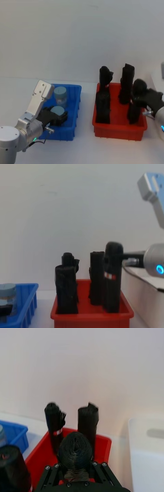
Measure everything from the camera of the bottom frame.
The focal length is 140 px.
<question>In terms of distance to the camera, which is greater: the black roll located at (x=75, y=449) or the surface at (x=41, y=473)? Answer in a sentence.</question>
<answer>The surface at (x=41, y=473) is further.</answer>
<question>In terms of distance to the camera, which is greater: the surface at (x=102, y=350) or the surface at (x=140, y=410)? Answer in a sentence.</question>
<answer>The surface at (x=140, y=410) is further.</answer>
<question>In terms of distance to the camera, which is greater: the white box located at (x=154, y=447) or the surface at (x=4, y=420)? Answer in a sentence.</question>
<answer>The surface at (x=4, y=420) is further.</answer>
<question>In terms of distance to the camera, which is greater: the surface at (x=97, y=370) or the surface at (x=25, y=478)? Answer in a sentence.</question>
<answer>The surface at (x=97, y=370) is further.</answer>
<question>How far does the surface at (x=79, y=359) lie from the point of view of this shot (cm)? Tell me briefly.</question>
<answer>Looks like 37.5 centimetres.</answer>
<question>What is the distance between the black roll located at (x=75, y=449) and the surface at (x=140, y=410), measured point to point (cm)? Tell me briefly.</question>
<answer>~32.2 centimetres</answer>
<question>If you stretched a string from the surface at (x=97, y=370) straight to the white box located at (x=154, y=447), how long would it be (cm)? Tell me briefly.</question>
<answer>Approximately 27.1 centimetres.</answer>
